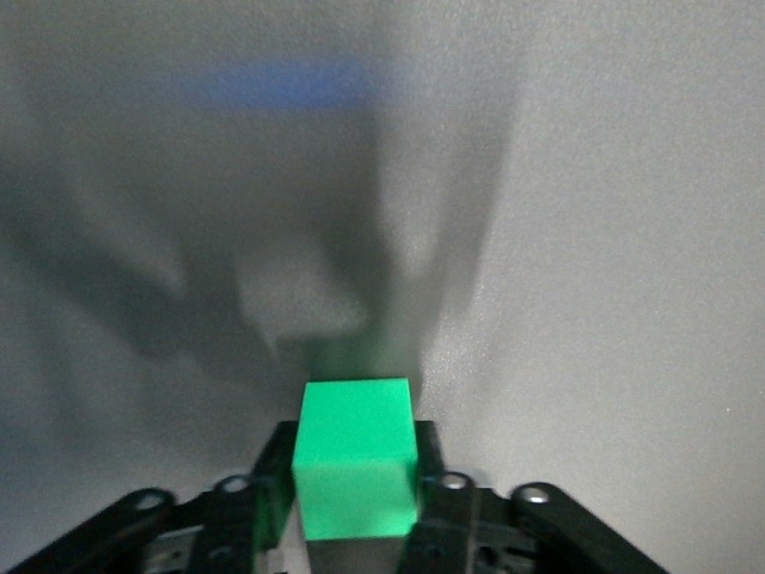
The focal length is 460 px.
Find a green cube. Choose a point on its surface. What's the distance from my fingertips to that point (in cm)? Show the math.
Where the fingertips would meet: pixel (357, 467), depth ≈ 16.4 cm
Green cube: pixel (354, 463), depth ≈ 12.5 cm
Forward = object depth - fingertip depth = 12.5 - 16.4 = -3.9 cm
Right of the fingertips ≈ 0.2 cm
Down from the fingertips ≈ -1.6 cm
Distance = sqrt(forward^2 + right^2 + down^2) = sqrt((-3.9)^2 + 0.2^2 + (-1.6)^2) = 4.2 cm
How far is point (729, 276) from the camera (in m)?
0.151
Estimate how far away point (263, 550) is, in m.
0.121
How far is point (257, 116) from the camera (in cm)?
11.7
